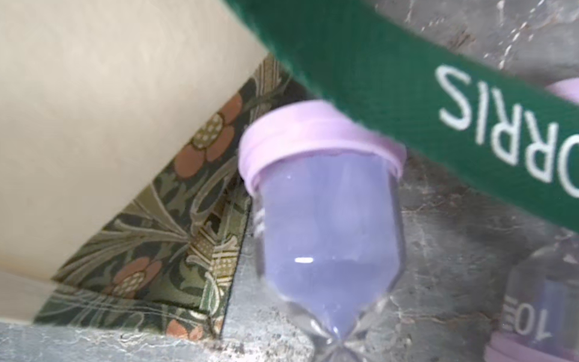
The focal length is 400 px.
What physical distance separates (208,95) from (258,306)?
0.104 metres

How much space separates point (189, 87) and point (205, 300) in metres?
0.111

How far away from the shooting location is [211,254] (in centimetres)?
19.9

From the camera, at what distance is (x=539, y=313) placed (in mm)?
119

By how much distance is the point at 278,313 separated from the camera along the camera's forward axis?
18.6cm

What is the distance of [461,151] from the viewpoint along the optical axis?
4.11 inches

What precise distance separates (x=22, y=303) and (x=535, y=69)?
0.645ft

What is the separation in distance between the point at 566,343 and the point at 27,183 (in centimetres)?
15.2

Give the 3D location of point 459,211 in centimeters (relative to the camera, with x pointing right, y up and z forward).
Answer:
(7.5, -1.3, 16.6)

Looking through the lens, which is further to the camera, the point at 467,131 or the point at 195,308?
the point at 195,308

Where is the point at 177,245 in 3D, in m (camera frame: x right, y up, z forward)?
(-0.041, -0.024, 0.167)

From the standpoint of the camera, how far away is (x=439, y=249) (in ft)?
0.545

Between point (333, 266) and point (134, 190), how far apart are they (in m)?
0.065

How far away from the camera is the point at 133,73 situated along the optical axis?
100 mm

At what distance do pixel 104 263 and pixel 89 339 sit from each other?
10.2 cm

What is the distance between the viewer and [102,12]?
8.8 cm

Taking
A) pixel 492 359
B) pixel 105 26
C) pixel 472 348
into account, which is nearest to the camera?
pixel 105 26

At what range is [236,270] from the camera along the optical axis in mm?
197

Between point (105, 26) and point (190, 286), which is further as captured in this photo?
point (190, 286)

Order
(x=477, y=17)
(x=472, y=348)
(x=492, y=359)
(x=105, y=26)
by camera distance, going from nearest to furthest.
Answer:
(x=105, y=26)
(x=492, y=359)
(x=472, y=348)
(x=477, y=17)

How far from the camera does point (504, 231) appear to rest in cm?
15.8

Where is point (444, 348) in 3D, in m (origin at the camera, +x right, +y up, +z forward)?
(0.065, -0.066, 0.158)
